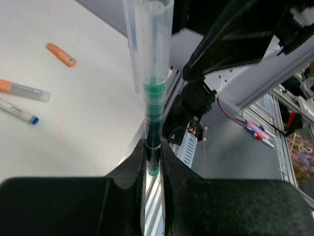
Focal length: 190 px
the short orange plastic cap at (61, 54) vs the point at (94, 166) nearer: point at (94, 166)
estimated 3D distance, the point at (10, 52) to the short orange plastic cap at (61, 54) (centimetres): 10.6
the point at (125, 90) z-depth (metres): 0.554
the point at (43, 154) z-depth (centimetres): 35.6
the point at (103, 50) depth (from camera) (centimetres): 60.3
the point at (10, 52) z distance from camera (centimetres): 43.8
